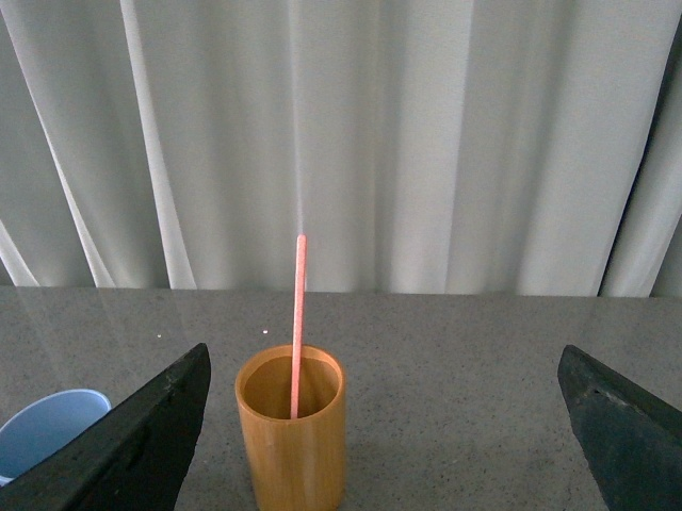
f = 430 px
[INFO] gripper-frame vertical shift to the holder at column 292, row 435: 176 mm down.
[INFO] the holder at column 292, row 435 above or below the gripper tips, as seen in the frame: Below.
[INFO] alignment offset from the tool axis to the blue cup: 242 mm left, 216 mm down.
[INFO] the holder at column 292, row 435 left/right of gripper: Left.
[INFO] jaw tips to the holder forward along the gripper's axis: 112 mm.
